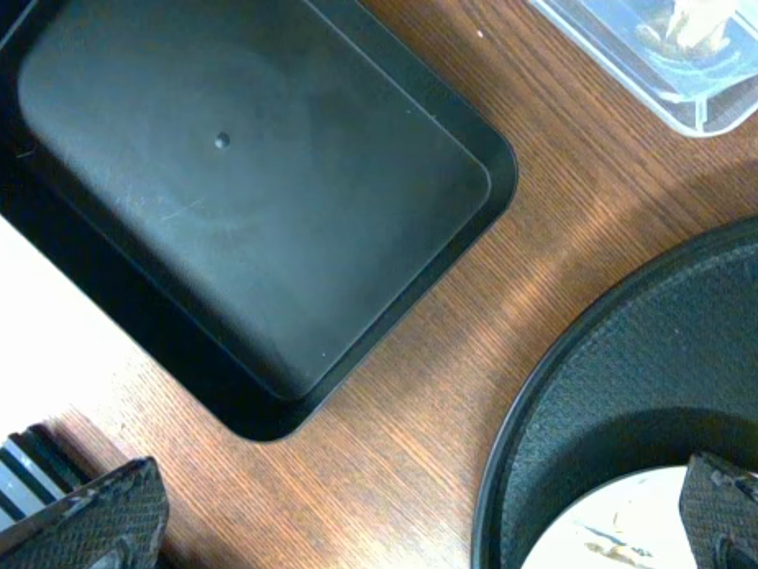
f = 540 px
Where is the shallow black tray @ <730, 358> left-right relative to the gripper fingers, and how far, in cm?

It comes to 15.6 centimetres to the right.

Tell me whether the jaws would still fall short of the shallow black tray @ <730, 358> once pushed 30 centimetres along their axis. Reply YES or NO.

NO

